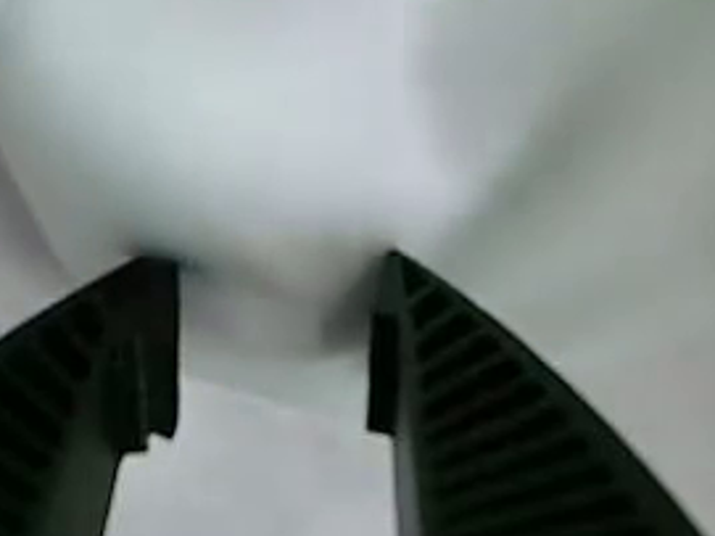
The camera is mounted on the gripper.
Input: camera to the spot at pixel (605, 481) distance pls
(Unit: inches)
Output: I'd say 4.0 in.
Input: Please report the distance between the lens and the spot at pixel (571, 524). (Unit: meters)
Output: I'd estimate 0.096 m.
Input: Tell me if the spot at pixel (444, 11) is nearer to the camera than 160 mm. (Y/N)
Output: Y.
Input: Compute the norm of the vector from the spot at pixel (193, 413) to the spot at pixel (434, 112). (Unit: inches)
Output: The distance is about 1.9 in.
